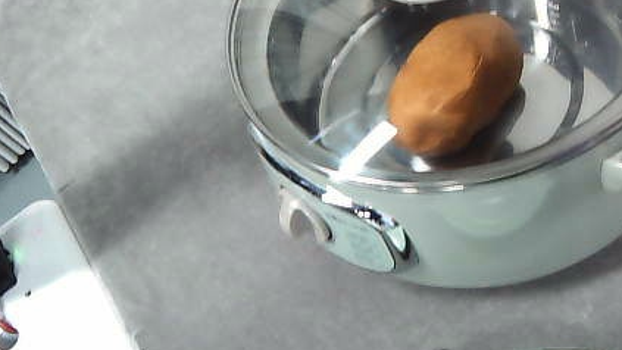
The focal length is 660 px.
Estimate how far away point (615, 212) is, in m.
0.33
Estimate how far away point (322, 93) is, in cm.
45.2
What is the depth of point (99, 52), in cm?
63.6
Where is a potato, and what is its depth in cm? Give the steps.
Location: (456, 81)
Endpoints: (396, 141), (511, 26)
Apparent span = sqrt((511 - 396)**2 + (141 - 26)**2) = 163 px
True span ~ 9.1 cm
Distance from the camera = focal length * true span / apparent span = 660 * 9.1 / 163 = 36.8 cm
